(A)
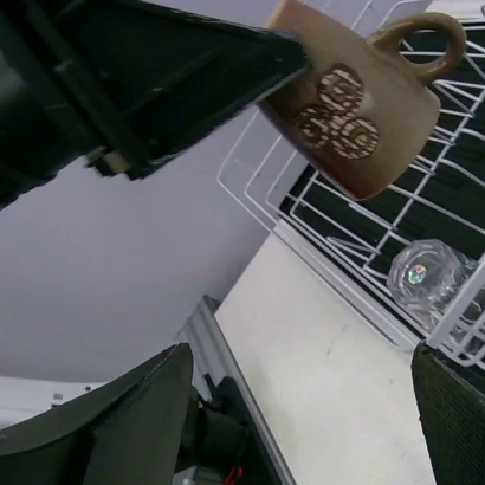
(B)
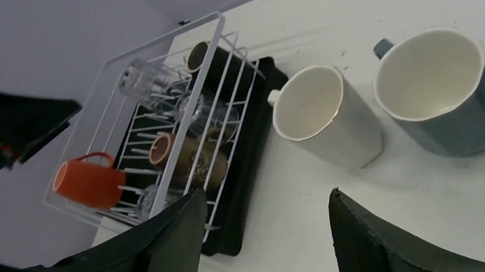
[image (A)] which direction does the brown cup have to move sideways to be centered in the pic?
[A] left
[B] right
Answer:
A
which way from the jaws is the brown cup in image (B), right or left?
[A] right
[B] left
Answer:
B
